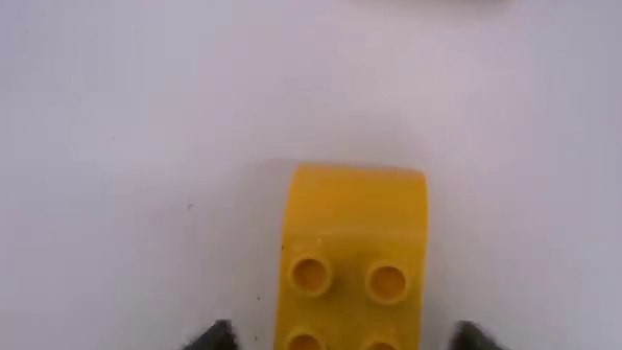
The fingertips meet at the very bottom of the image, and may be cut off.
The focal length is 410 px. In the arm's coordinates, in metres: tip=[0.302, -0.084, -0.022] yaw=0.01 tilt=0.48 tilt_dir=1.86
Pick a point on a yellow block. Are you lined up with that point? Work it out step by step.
Yellow block: pixel (354, 241)
Spot straight below the gripper: (342, 344)
Offset right in the picture: about 0.003 m
Offset up in the picture: about 0.025 m
Picture right, in the arm's axes = (cos(yaw), sin(yaw)) = (cos(0.01), sin(0.01)) = (1.000, 0.010)
Picture up, in the arm's axes = (-sin(yaw), cos(yaw)) = (-0.010, 1.000)
Move = offset right * picture right + offset up * picture up = 0.003 * (1.000, 0.010) + 0.025 * (-0.010, 1.000) = (0.003, 0.025) m
Goal = tip + move = (0.302, -0.084) + (0.003, 0.025) = (0.305, -0.059) m
Distance to move = sqrt(0.003^2 + 0.025^2) = 0.025 m
Lined up (within 0.02 m)? 0.025 >= 0.02, so no
